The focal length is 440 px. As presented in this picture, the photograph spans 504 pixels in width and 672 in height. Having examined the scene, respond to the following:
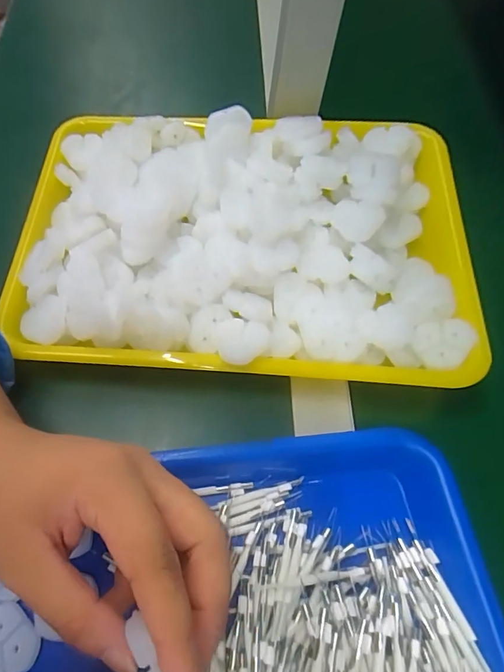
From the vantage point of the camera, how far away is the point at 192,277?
31.7 centimetres

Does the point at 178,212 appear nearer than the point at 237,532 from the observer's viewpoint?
No

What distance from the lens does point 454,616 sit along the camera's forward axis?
234 mm

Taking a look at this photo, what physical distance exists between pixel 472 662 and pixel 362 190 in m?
0.301

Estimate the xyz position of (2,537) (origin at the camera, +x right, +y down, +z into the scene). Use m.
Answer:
(-0.098, 0.079, 0.152)

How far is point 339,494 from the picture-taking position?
0.276 m

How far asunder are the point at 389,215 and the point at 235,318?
0.147 m

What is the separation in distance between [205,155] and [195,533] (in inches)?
11.45

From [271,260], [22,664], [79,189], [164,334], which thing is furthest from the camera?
[79,189]

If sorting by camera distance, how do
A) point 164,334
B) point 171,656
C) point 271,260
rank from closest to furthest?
point 171,656 < point 164,334 < point 271,260

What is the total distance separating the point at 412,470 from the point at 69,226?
288mm

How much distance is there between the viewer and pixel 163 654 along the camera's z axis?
135 mm

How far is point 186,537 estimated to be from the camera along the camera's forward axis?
0.569ft

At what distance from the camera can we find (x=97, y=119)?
0.400m

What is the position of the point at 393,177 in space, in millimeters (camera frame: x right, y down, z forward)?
(96, -110, 353)

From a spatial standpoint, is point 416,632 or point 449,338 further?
point 449,338

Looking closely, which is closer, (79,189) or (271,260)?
(271,260)

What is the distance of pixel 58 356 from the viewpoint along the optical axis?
28.0 cm

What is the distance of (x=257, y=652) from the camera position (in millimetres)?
207

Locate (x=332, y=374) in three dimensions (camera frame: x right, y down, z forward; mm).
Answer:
(49, 26, 293)

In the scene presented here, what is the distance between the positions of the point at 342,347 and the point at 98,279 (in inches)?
6.70

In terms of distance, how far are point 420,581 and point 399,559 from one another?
0.015 m

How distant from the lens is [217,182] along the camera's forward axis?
34.8 cm
